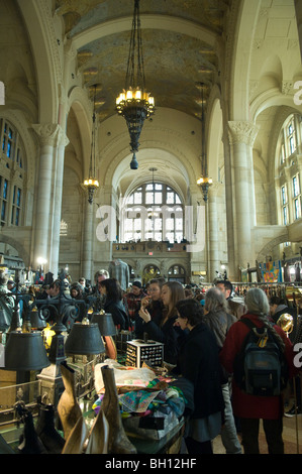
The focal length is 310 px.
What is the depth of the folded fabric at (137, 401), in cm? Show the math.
Edge pixels: (119, 397), (156, 397)
True size ≈ 21.2 cm
Size in the image = 156 - 119 = 37 px
Depth = focal length × true size / size in the image = 310 × 21.2 / 37 = 177.6 cm
